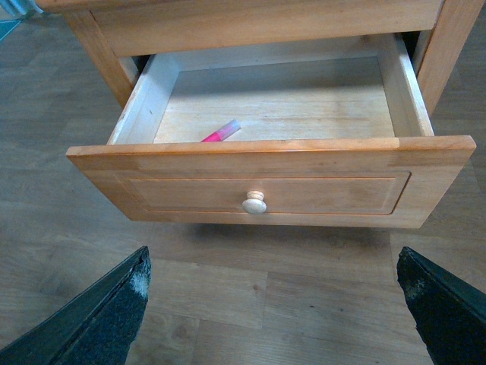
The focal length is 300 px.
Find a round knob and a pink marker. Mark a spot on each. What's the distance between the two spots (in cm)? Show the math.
Round knob: at (254, 205), depth ≈ 30.2 cm
Pink marker: at (231, 127), depth ≈ 42.1 cm
Difference across the image ≈ 10.5 cm
Depth difference = 42.1 - 30.2 = 11.9 cm
Distance = √(difference across the image² + depth difference²) = √(10.5² + 11.9²) = 15.9 cm
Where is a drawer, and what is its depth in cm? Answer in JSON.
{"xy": [336, 146], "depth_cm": 24.7}
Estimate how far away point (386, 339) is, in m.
0.51
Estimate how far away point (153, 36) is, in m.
0.35
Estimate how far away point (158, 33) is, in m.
0.35
